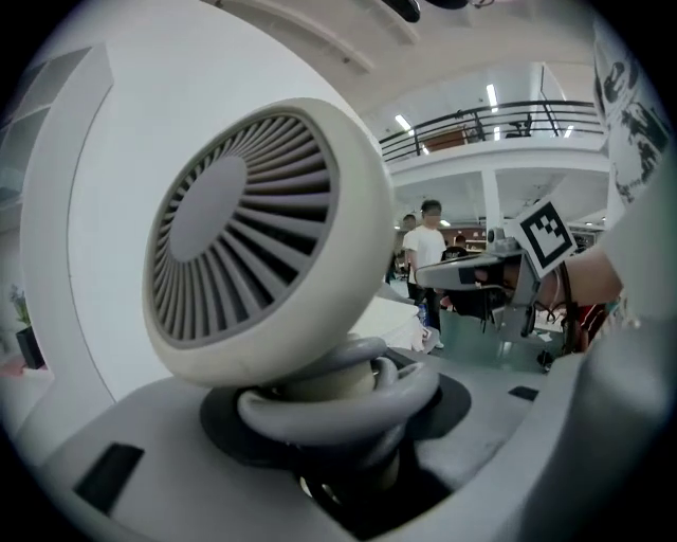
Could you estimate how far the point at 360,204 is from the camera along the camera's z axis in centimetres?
6.4

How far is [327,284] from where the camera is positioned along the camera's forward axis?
0.06 m

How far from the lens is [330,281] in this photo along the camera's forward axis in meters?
0.06

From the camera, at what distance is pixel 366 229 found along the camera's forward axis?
0.208ft

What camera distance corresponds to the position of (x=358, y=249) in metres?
0.06

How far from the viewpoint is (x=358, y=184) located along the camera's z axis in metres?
0.07
